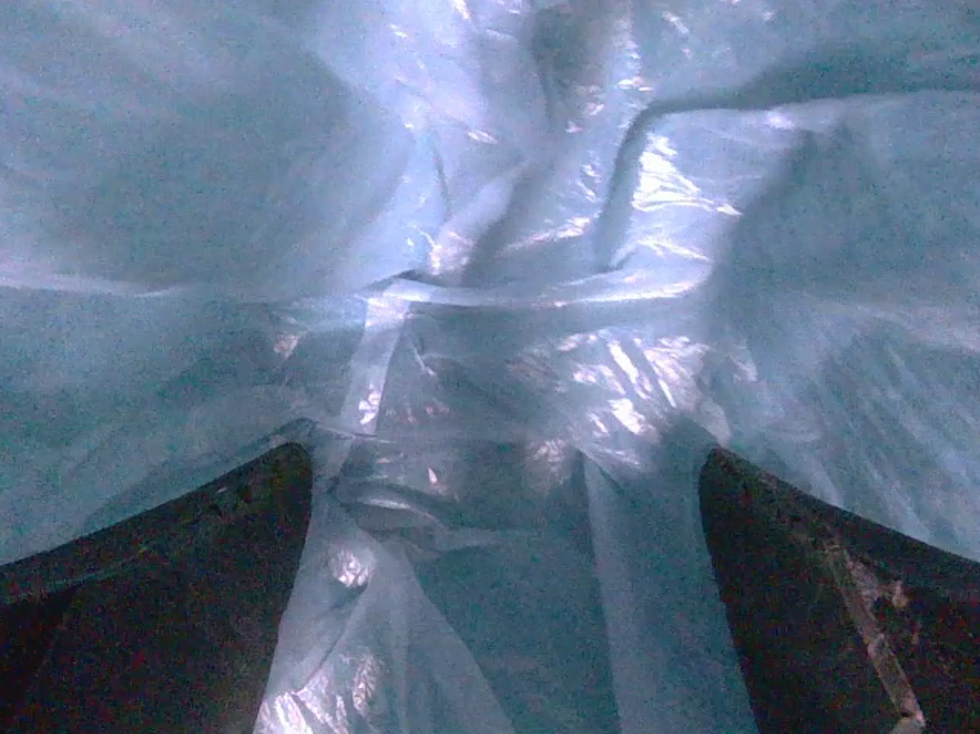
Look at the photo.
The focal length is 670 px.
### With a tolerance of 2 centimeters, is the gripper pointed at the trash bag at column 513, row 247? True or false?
False.

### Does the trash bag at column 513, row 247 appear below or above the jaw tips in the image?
Above.

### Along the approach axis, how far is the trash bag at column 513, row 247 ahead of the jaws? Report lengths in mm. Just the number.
17

